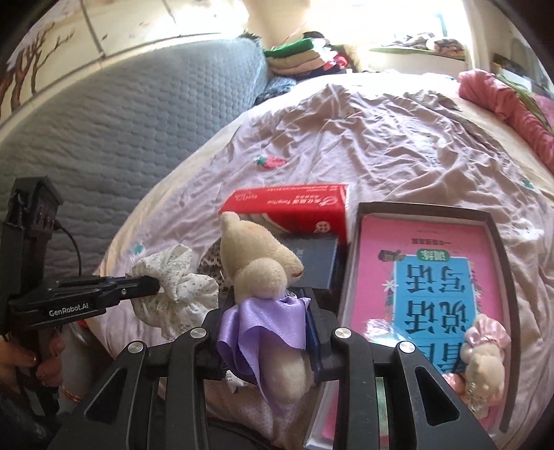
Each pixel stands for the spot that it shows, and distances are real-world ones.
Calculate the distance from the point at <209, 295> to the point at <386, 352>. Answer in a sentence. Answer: The Euclidean distance from the point at <209, 295> to the point at <386, 352> measures 0.153 m.
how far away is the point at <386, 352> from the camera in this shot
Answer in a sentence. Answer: The z-distance from the camera to the point at <386, 352> is 0.066 m.
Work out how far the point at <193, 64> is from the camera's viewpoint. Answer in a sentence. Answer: The point at <193, 64> appears at a camera distance of 0.776 m.
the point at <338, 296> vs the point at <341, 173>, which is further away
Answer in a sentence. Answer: Ranking the point at <338, 296> and the point at <341, 173> by depth, the farther comes out as the point at <341, 173>.
